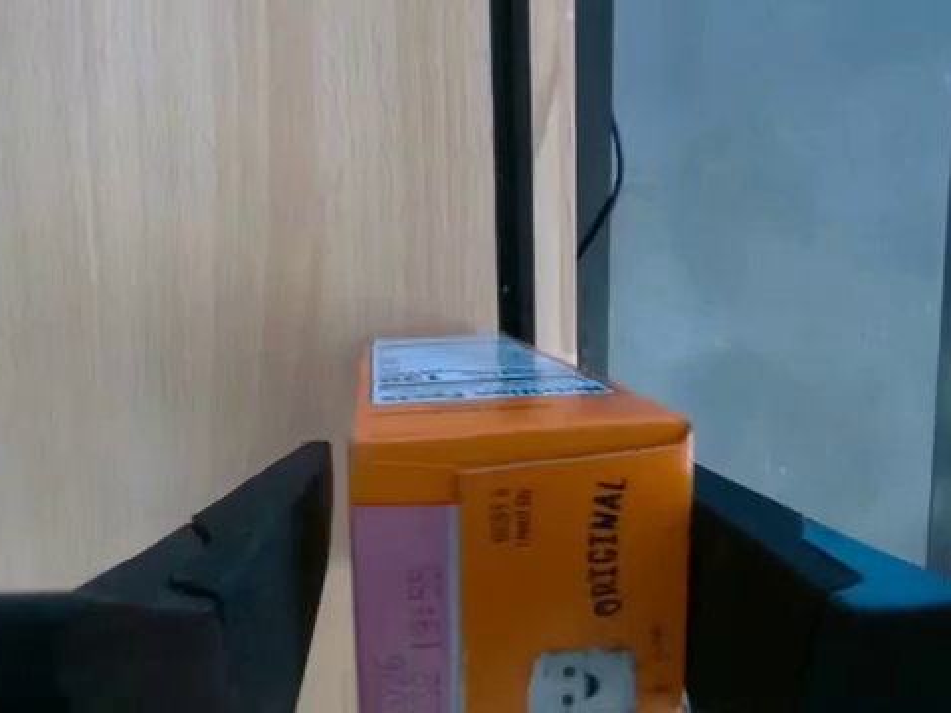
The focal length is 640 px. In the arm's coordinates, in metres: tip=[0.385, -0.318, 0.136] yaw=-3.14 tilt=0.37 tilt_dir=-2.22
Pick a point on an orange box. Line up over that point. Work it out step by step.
Orange box: pixel (518, 533)
Going straight down, the gripper lands at: (488, 467)
Gap right in the image ≈ -0.008 m (measured parallel to the ground, though from here the point appears right of the landing spot)
Gap up in the image ≈ 0.001 m
Image right, in the arm's axes = (cos(yaw), sin(yaw)) = (cos(-3.14), sin(-3.14)) = (-1.000, -0.002)
Image up, in the arm's axes = (-sin(yaw), cos(yaw)) = (0.002, -1.000)
Move = gap right × image right + gap up × image up = -0.008 × (-1.000, -0.002) + 0.001 × (0.002, -1.000) = (0.008, -0.001) m
New position = tip + move = (0.385, -0.318) + (0.008, -0.001) = (0.393, -0.319) m
Length of the move = √(0.008² + (-0.001)²) = 0.008 m
Lined up to begin with (within 0.02 m)? 0.008 < 0.02, so yes
